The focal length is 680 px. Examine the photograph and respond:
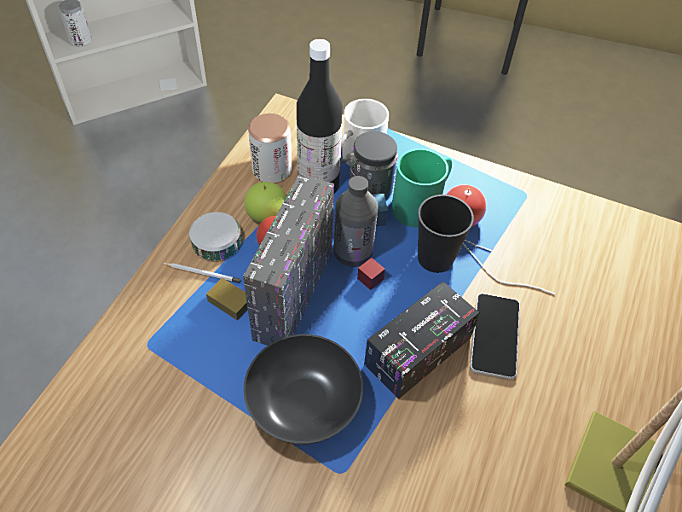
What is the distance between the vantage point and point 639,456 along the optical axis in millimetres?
938

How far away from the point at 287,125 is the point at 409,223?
0.273 m

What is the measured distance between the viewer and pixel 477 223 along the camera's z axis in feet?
3.854

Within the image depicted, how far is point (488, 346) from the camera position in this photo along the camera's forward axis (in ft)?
3.427

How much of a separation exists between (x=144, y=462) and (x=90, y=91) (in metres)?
2.196

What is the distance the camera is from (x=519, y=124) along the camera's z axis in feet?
9.005

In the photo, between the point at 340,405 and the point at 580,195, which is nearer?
the point at 340,405

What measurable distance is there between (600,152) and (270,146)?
6.207 ft

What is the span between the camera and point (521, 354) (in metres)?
1.047

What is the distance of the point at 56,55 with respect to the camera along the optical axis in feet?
7.995

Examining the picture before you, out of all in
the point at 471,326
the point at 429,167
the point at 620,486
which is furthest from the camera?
the point at 429,167

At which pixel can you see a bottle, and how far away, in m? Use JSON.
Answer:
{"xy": [319, 120], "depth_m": 1.079}

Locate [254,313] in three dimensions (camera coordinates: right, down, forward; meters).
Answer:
(-0.125, 0.083, 0.977)

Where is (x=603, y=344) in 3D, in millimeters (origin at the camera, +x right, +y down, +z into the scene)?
(414, 139, 1063)

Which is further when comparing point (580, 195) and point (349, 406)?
point (580, 195)

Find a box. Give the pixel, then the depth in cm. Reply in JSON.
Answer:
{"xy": [290, 260], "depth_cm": 92.6}

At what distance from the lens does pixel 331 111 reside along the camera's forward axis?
107.8 cm

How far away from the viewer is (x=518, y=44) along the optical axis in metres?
3.071

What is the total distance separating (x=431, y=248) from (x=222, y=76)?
204.3 centimetres
